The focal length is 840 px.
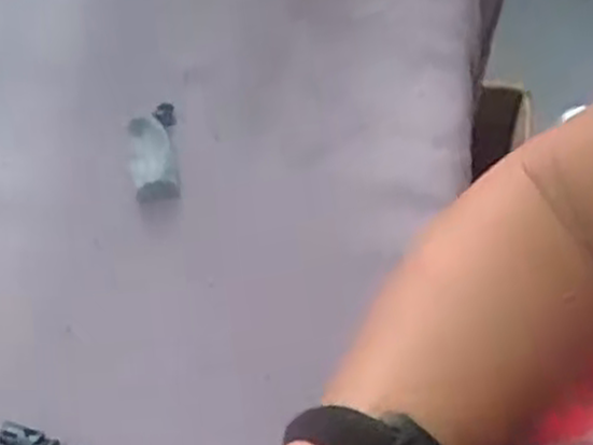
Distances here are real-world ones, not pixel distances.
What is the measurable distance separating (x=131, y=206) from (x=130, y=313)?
0.203 ft

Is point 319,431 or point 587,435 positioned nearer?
point 319,431

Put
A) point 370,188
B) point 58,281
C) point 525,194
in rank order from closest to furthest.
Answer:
point 525,194 < point 58,281 < point 370,188

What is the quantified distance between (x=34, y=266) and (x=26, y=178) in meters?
0.063

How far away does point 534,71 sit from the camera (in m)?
1.361

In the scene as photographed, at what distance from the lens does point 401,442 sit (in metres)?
0.301

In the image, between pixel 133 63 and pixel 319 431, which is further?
pixel 133 63

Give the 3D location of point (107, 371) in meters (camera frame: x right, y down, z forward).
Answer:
(-0.094, 0.074, 0.405)

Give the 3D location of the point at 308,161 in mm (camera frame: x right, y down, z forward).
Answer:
(5, -33, 468)

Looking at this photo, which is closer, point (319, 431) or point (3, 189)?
point (319, 431)

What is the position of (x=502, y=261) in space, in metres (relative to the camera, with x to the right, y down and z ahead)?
(0.078, 0.016, 0.341)

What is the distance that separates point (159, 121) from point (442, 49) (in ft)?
0.561

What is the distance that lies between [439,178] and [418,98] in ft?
0.173

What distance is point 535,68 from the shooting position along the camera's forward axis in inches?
53.51

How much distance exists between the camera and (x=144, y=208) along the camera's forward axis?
1.473 ft

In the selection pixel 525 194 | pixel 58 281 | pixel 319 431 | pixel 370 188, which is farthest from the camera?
pixel 370 188

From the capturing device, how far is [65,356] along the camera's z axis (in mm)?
404

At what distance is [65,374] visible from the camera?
1.311ft

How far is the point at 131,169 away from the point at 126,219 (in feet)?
0.104

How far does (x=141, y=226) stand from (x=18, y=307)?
0.258ft

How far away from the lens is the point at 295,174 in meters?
0.465

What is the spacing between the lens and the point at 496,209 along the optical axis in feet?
1.149

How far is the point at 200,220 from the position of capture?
44.7 centimetres
